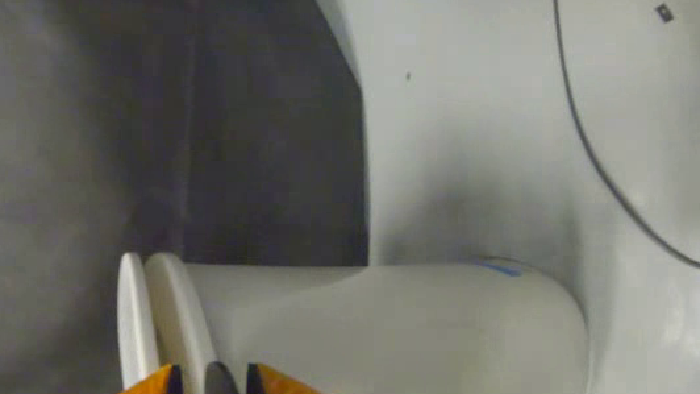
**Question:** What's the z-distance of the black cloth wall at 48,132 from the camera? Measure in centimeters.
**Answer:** Approximately 41.1 cm.

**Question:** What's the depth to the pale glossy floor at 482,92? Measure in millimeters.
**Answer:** It's about 396 mm away.

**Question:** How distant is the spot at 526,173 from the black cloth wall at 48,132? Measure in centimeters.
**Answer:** The distance is about 52.6 cm.

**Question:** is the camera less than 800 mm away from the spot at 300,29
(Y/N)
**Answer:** Y

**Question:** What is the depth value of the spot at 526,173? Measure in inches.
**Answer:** Approximately 13.9 in.

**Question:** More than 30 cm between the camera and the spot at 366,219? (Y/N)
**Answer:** Y

